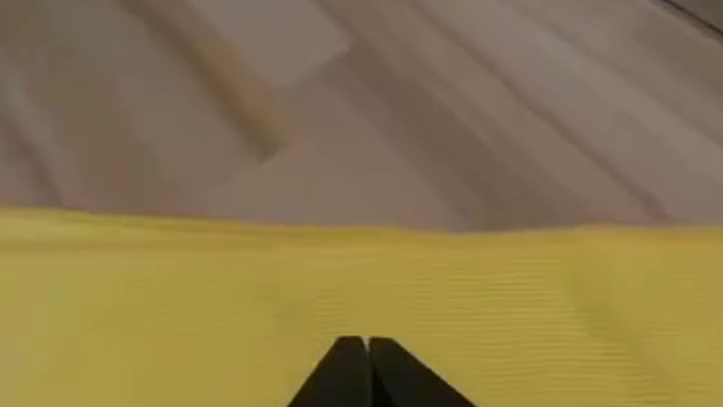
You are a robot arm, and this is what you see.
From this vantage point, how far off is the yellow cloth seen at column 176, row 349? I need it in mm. 209 millimeters
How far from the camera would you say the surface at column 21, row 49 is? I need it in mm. 299 millimeters
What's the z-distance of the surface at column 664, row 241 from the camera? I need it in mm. 216 millimeters
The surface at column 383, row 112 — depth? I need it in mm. 256 millimeters
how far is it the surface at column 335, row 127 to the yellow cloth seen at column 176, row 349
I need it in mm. 102 millimeters
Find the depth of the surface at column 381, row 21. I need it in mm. 284 millimeters
